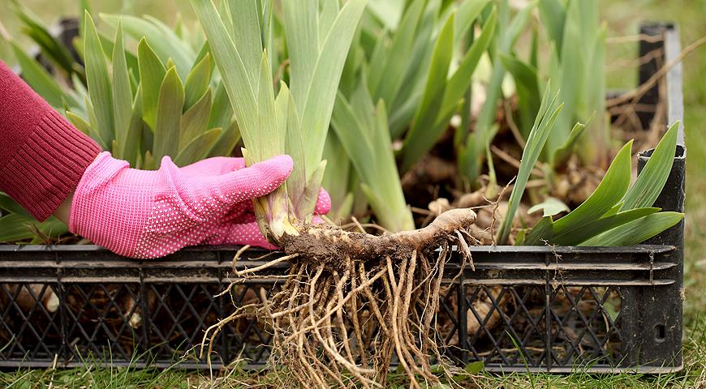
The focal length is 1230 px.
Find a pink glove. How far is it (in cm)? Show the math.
Location: (176, 203)
Opposite edges: (71, 213), (327, 194)
Size in the image = sqrt((327 - 71)**2 + (213 - 194)**2) = 257 px
Real size ~ 17.5 cm
Depth = focal length * real size / size in the image = 1230 * 17.5 / 257 = 83.8 cm
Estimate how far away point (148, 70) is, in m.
0.882
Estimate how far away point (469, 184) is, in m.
1.068
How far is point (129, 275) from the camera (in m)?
0.875
